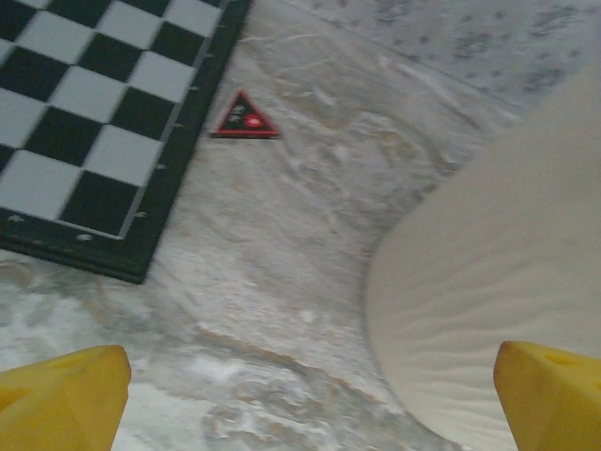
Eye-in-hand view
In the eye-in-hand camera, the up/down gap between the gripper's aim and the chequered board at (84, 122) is 2.6 centimetres up.
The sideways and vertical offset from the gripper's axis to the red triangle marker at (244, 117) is 6.2 centimetres left and 1.4 centimetres up.
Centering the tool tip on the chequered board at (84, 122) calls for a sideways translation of 16.1 centimetres left.
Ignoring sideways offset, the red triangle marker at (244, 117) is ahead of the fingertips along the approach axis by 29.0 centimetres.
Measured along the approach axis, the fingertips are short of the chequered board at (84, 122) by 19.7 centimetres.
